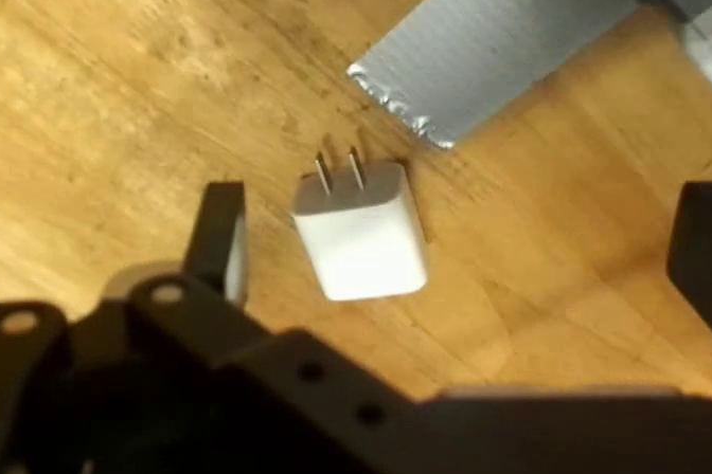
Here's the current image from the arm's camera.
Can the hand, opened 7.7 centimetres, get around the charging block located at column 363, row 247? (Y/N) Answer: Y
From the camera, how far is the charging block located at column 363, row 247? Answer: ~28.1 centimetres
